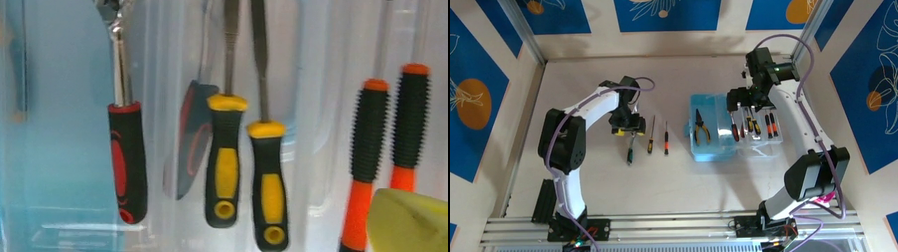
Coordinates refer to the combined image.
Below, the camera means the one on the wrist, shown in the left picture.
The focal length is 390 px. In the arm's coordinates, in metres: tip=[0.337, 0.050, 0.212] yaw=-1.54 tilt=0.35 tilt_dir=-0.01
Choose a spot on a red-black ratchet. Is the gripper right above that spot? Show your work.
Red-black ratchet: pixel (122, 129)
Going straight down, the gripper lands at: (170, 109)
Error right in the image ≈ -0.024 m
Error up in the image ≈ -0.009 m
Image right, in the arm's axes = (cos(yaw), sin(yaw)) = (cos(-1.54), sin(-1.54)) = (0.031, -1.000)
Image up, in the arm's axes = (-sin(yaw), cos(yaw)) = (1.000, 0.031)
Move = error right · image right + error up · image up = -0.024 · (0.031, -1.000) + (-0.009) · (1.000, 0.031) = (-0.010, 0.024) m
New position = tip + move = (0.337, 0.050) + (-0.010, 0.024) = (0.327, 0.074) m
Distance to move = √((-0.010)² + 0.024²) = 0.026 m
Lined up (within 0.02 m)? 0.026 ≥ 0.02, so no
